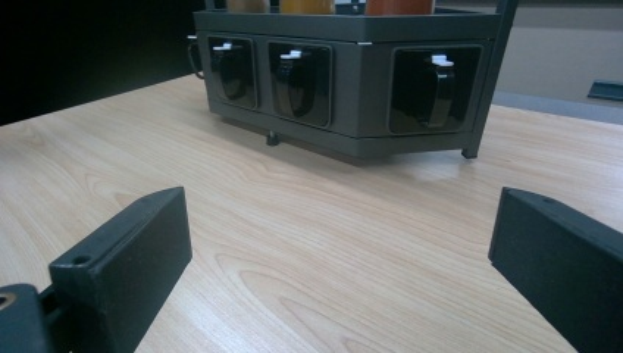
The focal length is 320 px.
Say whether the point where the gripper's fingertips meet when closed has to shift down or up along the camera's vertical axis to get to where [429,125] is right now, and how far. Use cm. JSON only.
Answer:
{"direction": "up", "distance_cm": 6.1}

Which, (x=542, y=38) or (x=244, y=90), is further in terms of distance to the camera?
(x=542, y=38)

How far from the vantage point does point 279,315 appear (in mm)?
225

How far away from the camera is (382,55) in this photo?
0.312 metres

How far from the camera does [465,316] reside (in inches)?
8.58

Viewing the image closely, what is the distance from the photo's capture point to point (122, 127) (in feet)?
1.788

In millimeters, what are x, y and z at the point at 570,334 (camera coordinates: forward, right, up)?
(71, 58, -35)

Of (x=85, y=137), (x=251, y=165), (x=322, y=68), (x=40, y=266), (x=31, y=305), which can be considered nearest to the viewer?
(x=31, y=305)

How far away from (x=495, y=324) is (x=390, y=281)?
0.073m

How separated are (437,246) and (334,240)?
8.9cm

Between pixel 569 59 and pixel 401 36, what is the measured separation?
4.788 feet

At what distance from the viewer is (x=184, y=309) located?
231 mm

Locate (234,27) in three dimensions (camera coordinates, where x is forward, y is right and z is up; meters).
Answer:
(0.413, -0.099, 0.194)

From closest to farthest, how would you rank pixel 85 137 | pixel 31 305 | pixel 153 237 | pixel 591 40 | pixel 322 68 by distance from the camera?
1. pixel 31 305
2. pixel 153 237
3. pixel 322 68
4. pixel 85 137
5. pixel 591 40

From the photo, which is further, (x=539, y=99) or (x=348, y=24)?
(x=539, y=99)

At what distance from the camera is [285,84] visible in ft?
1.190

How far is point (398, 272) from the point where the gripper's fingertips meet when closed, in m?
0.168

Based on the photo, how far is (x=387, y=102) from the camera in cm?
33.9

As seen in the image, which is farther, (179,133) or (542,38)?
(542,38)

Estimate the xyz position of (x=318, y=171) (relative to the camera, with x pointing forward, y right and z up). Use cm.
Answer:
(39.6, 0.9, 0.7)

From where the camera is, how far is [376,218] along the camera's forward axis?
1.025 feet

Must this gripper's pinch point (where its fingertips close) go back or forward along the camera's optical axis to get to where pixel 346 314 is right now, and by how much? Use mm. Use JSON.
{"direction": "forward", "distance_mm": 111}

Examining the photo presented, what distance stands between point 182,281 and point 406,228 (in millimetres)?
199

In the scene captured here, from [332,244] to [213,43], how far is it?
33.5cm

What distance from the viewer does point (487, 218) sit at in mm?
307

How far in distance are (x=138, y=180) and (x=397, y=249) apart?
1.029 feet

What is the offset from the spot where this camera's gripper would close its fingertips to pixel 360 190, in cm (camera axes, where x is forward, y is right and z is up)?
(24.3, 4.6, -0.8)
